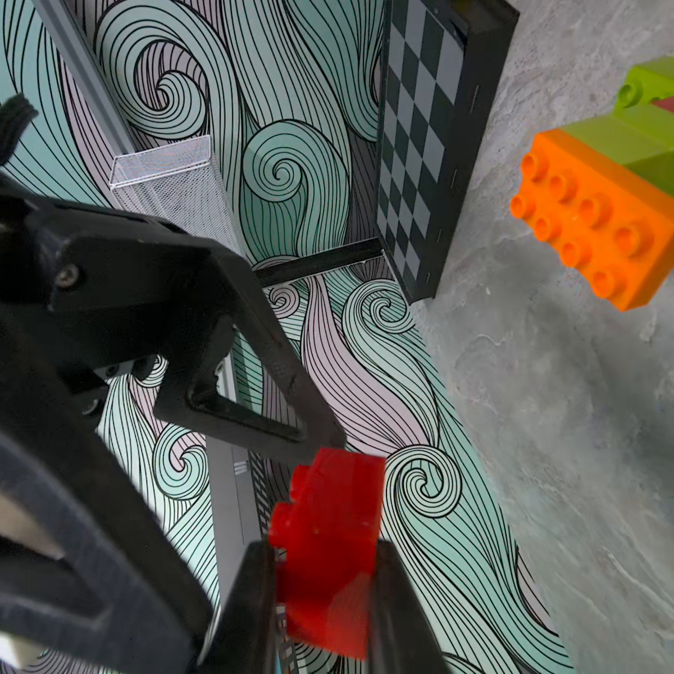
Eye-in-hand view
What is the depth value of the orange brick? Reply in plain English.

It's roughly 4.7 inches from the lens.

